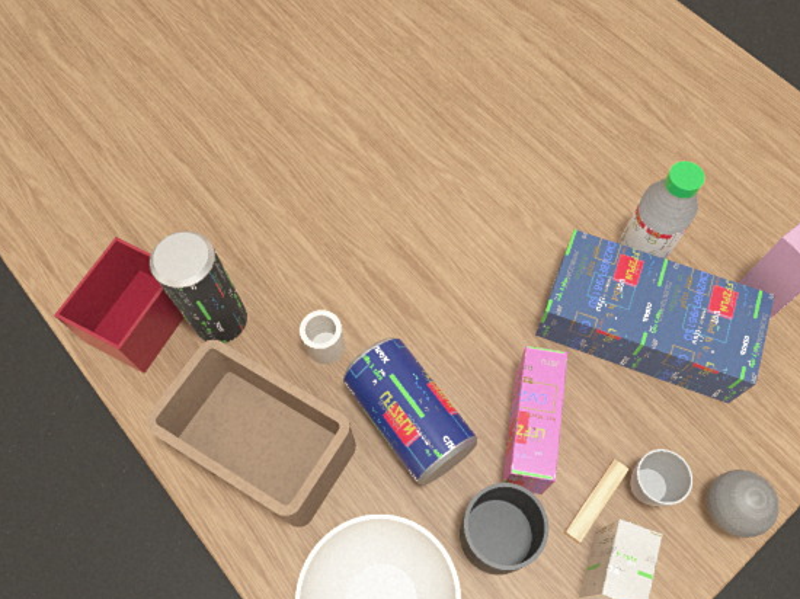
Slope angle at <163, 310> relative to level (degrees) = 90 deg
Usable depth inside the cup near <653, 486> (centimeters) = 4 cm
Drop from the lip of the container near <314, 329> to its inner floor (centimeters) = 4 cm
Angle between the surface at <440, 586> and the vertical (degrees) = 28 deg
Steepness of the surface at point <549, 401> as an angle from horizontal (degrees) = 0 deg
